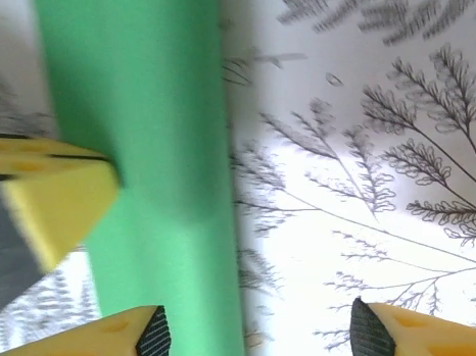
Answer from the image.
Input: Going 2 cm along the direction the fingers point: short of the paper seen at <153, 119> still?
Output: yes
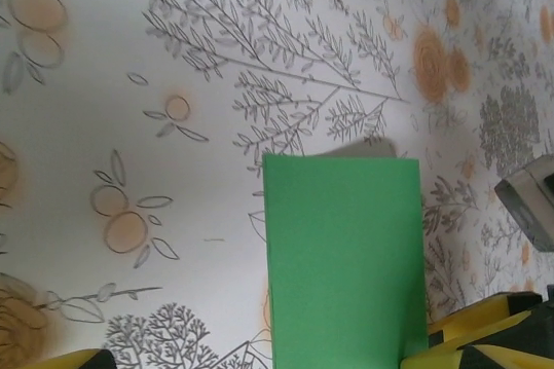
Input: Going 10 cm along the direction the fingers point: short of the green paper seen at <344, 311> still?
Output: no
